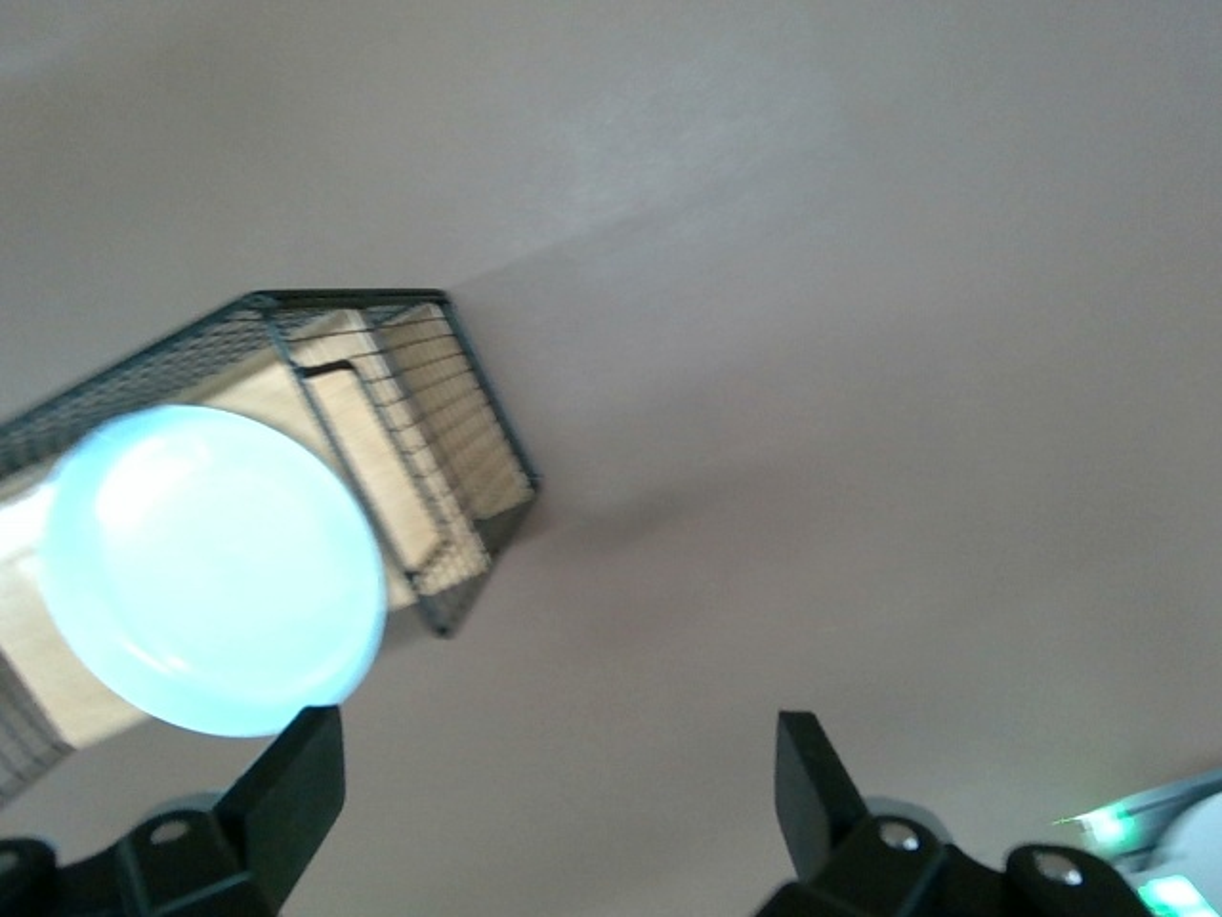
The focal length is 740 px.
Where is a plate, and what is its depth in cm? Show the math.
Pixel: (214, 568)
Edge pixels: (42, 534), (385, 609)
Apparent size = √((385 - 42)² + (609 - 534)²) = 351 px
True size ≈ 18.6 cm
Distance from the camera = focal length · true size / apparent size = 740 · 18.6 / 351 = 39.2 cm
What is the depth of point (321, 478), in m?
0.38
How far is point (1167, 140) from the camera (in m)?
0.47
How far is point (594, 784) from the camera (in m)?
0.61
